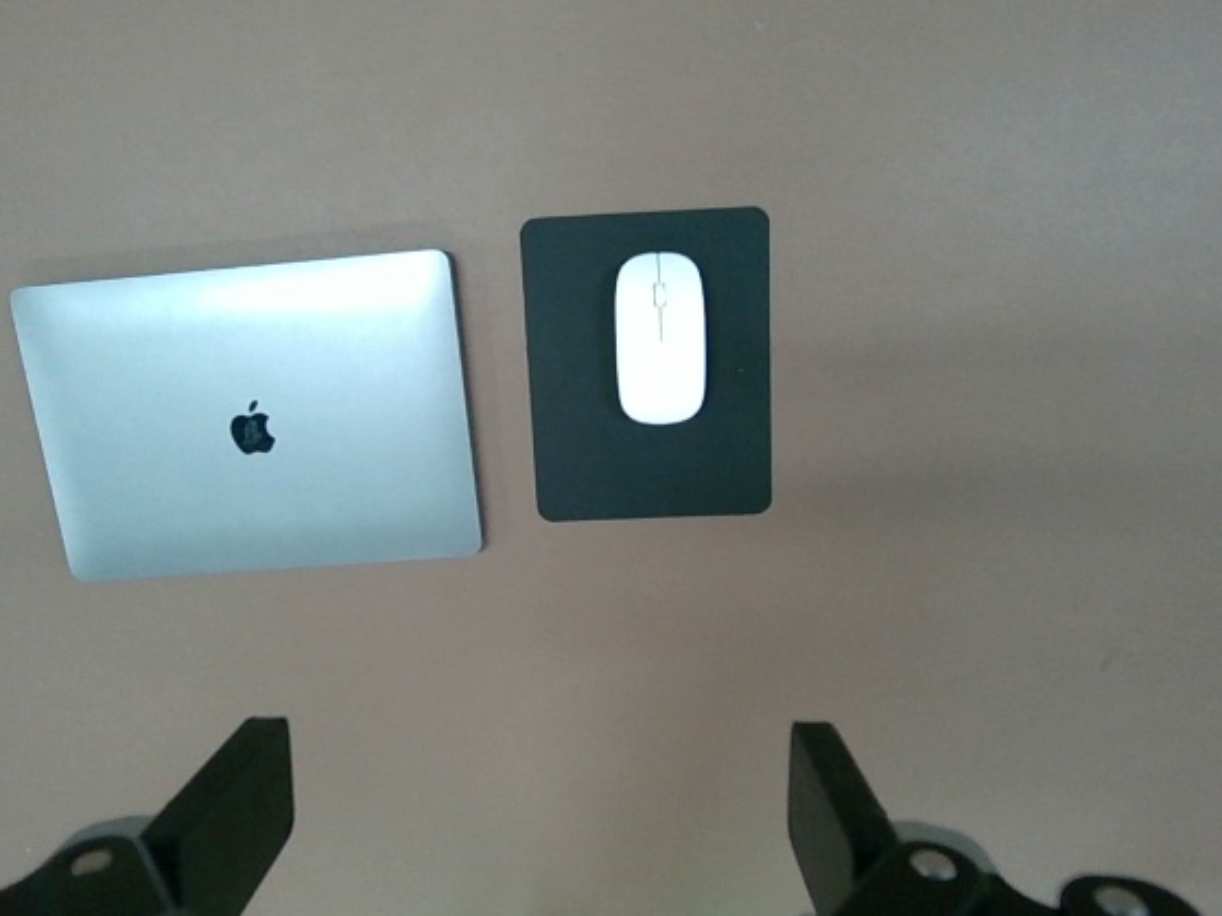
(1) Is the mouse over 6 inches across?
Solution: No
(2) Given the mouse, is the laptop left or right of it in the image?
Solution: Left
